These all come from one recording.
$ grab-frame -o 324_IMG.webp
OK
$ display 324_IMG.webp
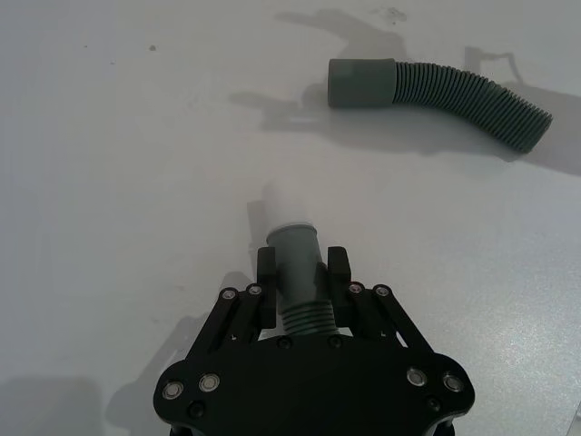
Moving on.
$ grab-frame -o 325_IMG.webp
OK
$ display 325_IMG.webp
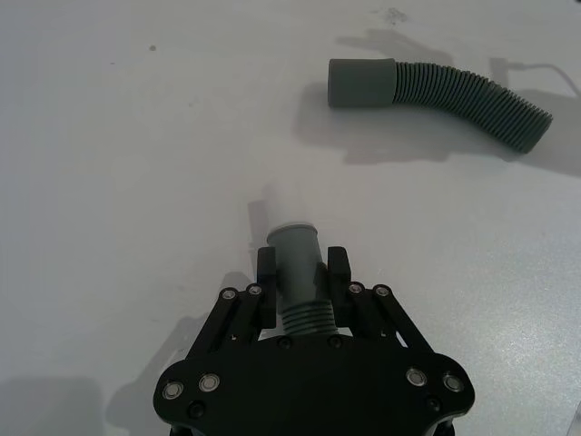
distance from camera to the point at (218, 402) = 9 centimeters.
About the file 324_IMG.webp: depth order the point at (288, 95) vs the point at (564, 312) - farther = The point at (288, 95).
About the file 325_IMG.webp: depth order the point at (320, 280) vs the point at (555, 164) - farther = The point at (555, 164).
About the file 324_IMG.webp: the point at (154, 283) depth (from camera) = 16 centimeters.
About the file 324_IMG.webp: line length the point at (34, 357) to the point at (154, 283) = 5 centimeters.
